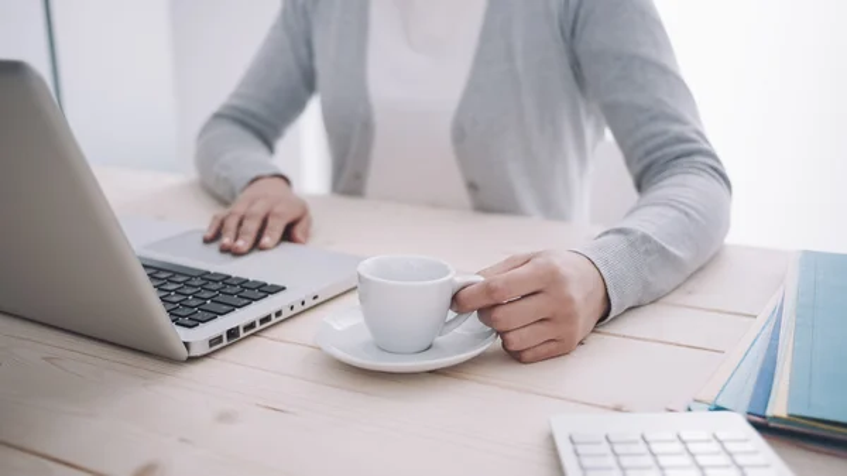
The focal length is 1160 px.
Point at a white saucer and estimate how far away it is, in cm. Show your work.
Location: (373, 358)
Edges: (316, 341), (487, 348)
Size in pixels = √((487 − 316)² + (348 − 341)²) = 171 px
Actual size ≈ 14.1 cm
Distance from the camera = focal length × actual size / size in pixels = 1160 × 14.1 / 171 = 95.6 cm
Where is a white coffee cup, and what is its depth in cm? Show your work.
Location: (410, 300)
Edges: (359, 301), (482, 280)
Size in pixels = √((482 − 359)² + (301 − 280)²) = 125 px
Actual size ≈ 10.0 cm
Distance from the camera = focal length × actual size / size in pixels = 1160 × 10.0 / 125 = 92.8 cm
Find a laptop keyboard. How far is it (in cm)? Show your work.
Location: (202, 291)
Edges: (150, 283), (284, 290)
Size in pixels = √((284 − 150)² + (290 − 283)²) = 134 px
Actual size ≈ 12.1 cm
Distance from the camera = focal length × actual size / size in pixels = 1160 × 12.1 / 134 = 104.7 cm
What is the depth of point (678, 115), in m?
1.357
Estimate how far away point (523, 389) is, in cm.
90.3
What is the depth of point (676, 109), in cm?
135.9
